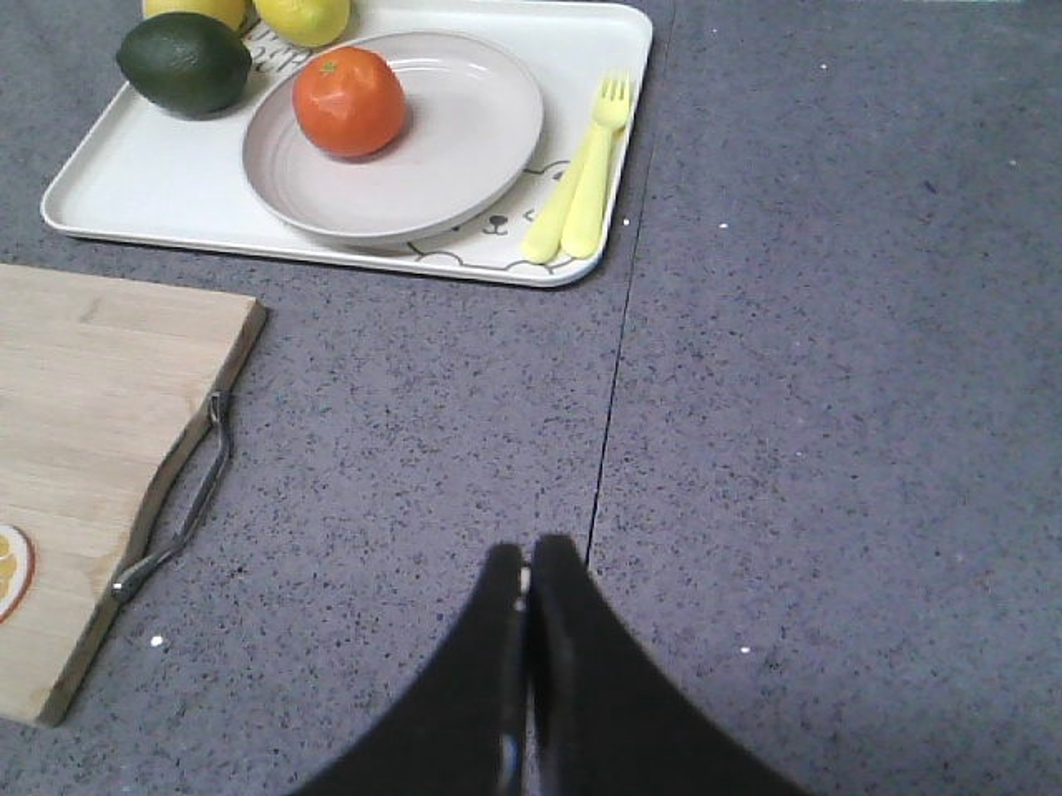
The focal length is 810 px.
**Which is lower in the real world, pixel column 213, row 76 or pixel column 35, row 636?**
Pixel column 35, row 636 is lower.

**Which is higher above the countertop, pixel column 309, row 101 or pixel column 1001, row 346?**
It's pixel column 309, row 101.

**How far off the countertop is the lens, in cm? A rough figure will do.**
It's 37 cm up.

